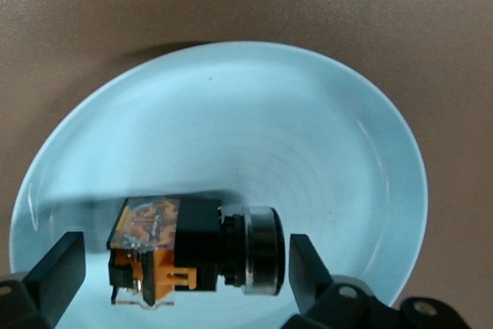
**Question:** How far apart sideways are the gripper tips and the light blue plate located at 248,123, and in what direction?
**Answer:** 2.7 cm to the right

